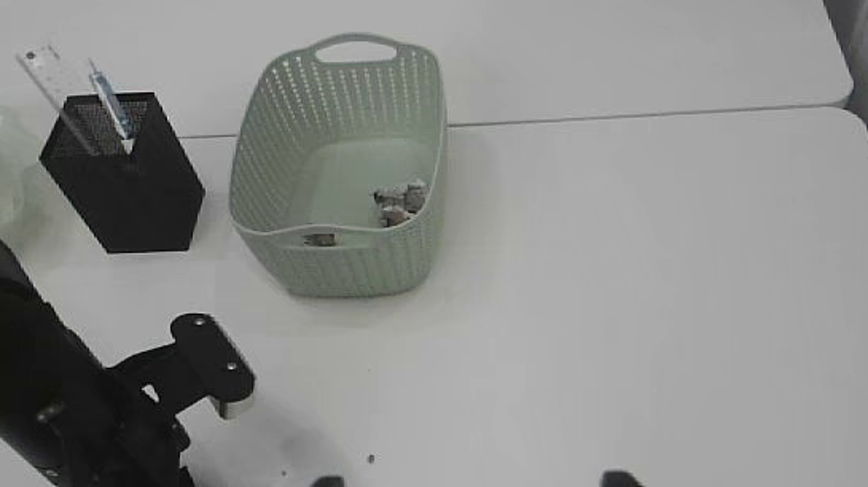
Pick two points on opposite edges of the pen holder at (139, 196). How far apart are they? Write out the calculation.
True span ≈ 9.4 cm
Edges: (72, 202), (180, 145)
Span in pixels = √((180 - 72)² + (202 - 145)²) = 122 px
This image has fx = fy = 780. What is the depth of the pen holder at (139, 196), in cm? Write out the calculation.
Depth = focal length × true span / span in pixels = 780 × 9.4 / 122 = 60.1 cm
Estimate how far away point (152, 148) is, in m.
0.606
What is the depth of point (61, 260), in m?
0.671
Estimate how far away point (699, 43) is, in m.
0.756
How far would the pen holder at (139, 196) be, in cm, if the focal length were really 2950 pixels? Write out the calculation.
Depth = focal length × true span / span in pixels = 2950 × 9.4 / 122 = 227.3 cm
